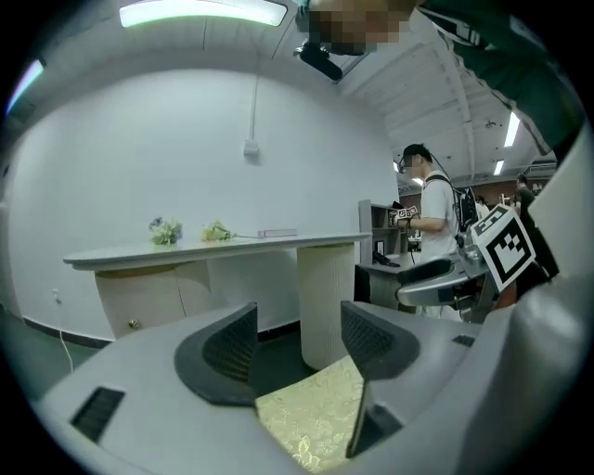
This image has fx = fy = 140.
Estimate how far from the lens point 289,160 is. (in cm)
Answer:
Approximately 94.4 cm.
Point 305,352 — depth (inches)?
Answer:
Estimated at 25.1 in.
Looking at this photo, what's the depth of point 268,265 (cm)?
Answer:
That's 89.3 cm.
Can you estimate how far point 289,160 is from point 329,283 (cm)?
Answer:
86.1 cm
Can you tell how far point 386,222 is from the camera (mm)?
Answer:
The camera is 1395 mm from point 386,222.
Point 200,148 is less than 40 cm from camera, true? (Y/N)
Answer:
N.
